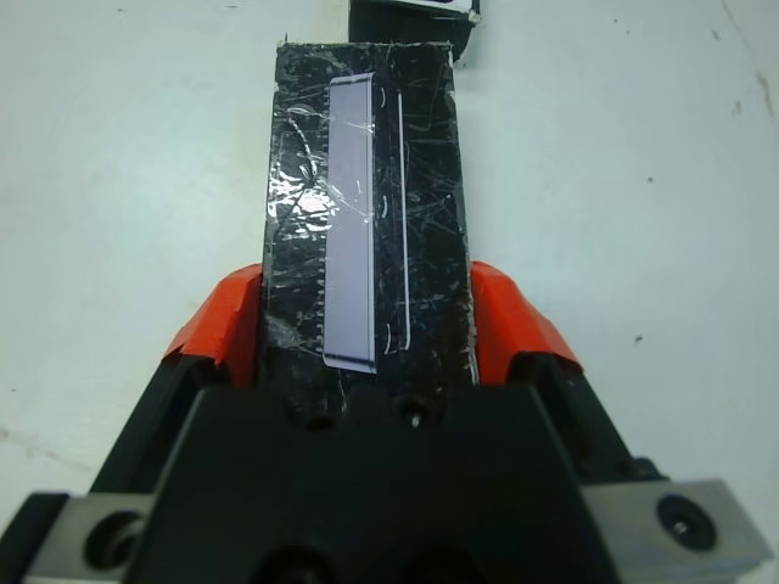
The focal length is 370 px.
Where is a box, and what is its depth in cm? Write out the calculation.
Position in the image: (369, 307)
Opposite edges: (265, 233), (465, 233)
Span in pixels = 465 - 265 = 200 px
Actual span ≈ 5.7 cm
Distance from the camera = focal length · actual span / span in pixels = 370 · 5.7 / 200 = 10.5 cm
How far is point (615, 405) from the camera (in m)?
0.121
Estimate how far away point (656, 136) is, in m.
0.149
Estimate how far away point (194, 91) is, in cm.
13.7
